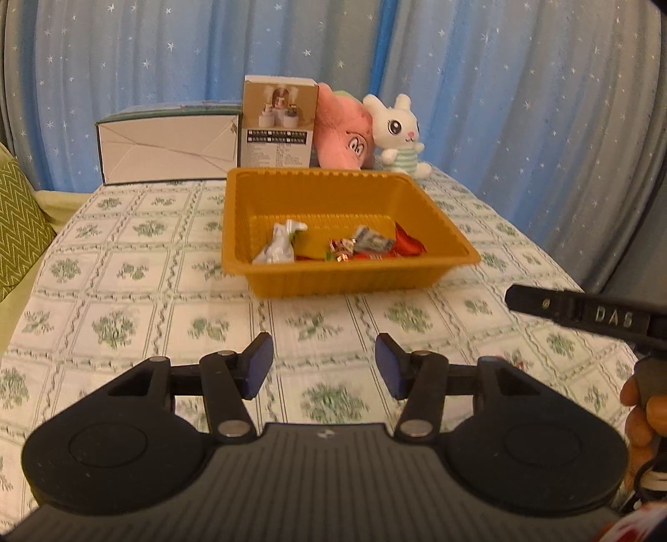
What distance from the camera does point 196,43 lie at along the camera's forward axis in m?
0.645

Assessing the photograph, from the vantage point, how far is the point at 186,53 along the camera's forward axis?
2.137ft

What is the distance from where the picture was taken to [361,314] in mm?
318

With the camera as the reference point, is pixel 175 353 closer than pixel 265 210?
Yes

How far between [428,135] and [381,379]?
742 mm

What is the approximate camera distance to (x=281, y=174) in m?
0.414

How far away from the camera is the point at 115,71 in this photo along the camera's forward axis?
656 millimetres

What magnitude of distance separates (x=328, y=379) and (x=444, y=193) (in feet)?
1.691

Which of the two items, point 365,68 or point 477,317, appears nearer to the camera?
point 477,317

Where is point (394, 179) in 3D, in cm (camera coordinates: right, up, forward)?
(10.5, 12.9, 45.8)

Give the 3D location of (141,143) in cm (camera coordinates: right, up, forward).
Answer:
(-32.5, 21.3, 45.2)

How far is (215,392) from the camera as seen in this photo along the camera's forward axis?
74mm

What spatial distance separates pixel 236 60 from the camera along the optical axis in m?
0.706

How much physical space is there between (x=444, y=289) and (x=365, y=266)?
5.66 inches

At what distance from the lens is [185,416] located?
199 millimetres

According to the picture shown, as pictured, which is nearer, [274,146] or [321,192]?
[321,192]

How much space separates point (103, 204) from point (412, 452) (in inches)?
21.65
